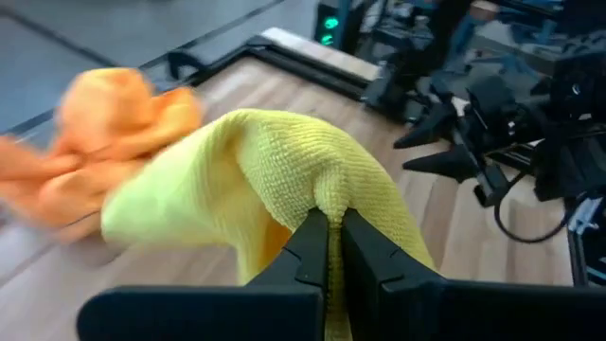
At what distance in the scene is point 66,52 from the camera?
2173 mm

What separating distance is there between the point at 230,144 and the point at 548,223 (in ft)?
1.970

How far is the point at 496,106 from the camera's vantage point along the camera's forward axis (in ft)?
1.083

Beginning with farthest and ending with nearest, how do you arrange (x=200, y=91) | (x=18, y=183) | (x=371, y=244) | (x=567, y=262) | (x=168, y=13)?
(x=168, y=13) → (x=200, y=91) → (x=567, y=262) → (x=18, y=183) → (x=371, y=244)

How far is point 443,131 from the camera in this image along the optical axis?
399 millimetres

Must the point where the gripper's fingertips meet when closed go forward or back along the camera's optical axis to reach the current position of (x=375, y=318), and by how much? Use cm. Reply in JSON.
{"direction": "back", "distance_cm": 4.7}

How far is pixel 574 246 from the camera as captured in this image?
1.600ft

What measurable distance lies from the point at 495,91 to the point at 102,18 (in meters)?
3.217

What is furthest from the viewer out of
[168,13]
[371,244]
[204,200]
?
[168,13]

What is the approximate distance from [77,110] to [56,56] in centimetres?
240.5

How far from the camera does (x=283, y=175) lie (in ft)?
0.351

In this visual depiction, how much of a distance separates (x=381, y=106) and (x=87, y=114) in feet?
1.666

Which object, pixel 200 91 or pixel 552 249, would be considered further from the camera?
pixel 200 91

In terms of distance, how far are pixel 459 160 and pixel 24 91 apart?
243.6 centimetres

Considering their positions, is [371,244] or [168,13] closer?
[371,244]

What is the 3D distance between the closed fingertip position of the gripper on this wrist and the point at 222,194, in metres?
0.050

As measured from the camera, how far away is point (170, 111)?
402mm

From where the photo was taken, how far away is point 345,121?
2.041 feet

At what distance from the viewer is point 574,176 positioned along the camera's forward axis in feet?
1.114

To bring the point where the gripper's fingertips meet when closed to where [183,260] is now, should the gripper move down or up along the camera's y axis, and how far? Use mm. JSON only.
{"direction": "down", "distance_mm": 91}

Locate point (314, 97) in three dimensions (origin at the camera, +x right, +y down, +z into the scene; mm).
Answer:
(21, -166, 666)

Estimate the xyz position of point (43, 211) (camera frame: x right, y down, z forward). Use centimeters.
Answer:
(-27.7, 4.0, 32.0)

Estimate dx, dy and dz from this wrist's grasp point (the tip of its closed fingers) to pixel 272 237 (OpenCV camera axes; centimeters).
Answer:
(-2.5, 0.9, 2.5)

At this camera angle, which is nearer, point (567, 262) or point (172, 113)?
point (172, 113)

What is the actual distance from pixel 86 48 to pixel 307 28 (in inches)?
73.58

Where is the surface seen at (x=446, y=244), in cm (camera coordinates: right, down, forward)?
(21.1, 10.7, 45.7)

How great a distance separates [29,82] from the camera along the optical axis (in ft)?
6.218
